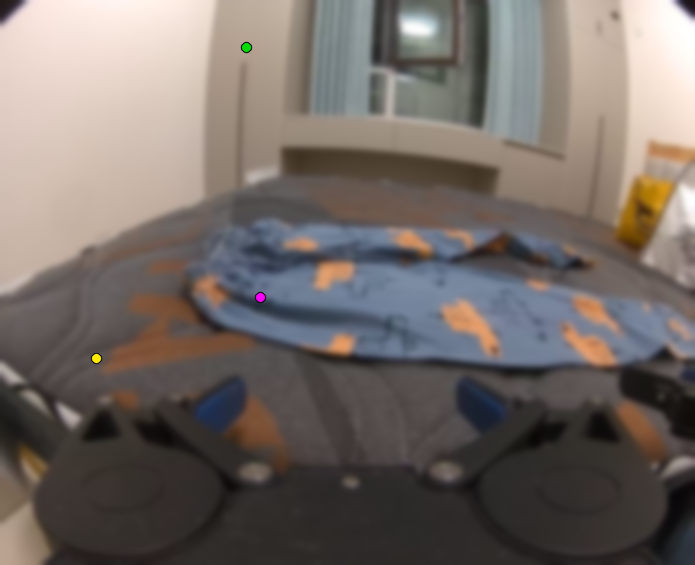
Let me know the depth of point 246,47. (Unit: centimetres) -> 152.6 centimetres
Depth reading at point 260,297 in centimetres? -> 27.1 centimetres
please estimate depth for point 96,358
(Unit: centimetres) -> 18.9 centimetres
